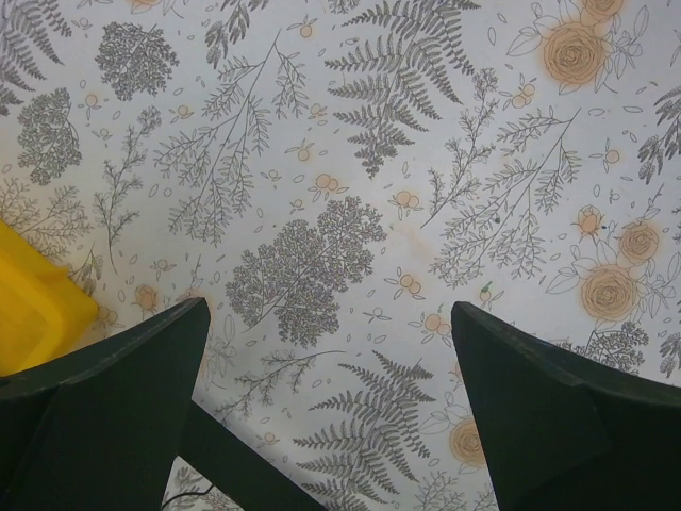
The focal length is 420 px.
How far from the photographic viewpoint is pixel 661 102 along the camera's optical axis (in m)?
0.288

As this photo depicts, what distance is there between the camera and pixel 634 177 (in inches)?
11.54

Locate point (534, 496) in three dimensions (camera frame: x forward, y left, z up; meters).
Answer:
(0.089, -0.044, -0.051)

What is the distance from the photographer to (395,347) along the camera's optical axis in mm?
315

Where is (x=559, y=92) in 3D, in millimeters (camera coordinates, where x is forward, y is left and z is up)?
(291, -160, 118)

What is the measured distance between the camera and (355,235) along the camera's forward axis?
310mm

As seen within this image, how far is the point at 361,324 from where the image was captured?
31.5 centimetres

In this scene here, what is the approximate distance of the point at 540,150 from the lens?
29.6 centimetres

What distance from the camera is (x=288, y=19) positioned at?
0.983ft

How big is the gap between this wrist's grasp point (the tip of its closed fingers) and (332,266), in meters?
0.164

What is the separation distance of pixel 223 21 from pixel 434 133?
174mm

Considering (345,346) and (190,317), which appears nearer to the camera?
(190,317)

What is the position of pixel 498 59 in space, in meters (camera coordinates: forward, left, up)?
(0.292, -0.118, 0.141)

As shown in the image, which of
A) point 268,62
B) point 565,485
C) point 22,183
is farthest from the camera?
point 22,183

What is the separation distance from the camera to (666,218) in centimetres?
29.4

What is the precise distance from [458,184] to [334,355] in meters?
0.156

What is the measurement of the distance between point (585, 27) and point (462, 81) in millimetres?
91

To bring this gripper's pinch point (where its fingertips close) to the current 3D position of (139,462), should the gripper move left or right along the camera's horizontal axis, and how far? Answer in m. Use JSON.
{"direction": "left", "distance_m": 0.045}

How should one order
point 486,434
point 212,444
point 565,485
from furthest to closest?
point 212,444, point 486,434, point 565,485

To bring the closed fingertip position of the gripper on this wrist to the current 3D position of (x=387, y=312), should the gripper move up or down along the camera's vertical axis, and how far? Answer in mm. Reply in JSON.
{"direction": "down", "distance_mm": 22}

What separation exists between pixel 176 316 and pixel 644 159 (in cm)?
32.8

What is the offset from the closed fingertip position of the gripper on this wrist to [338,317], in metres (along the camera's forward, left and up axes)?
(0.166, -0.007, -0.026)

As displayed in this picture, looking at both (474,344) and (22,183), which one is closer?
(474,344)

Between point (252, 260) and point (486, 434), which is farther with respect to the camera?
point (252, 260)

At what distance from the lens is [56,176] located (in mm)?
321

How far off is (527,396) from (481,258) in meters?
0.225

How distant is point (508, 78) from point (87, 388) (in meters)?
0.314
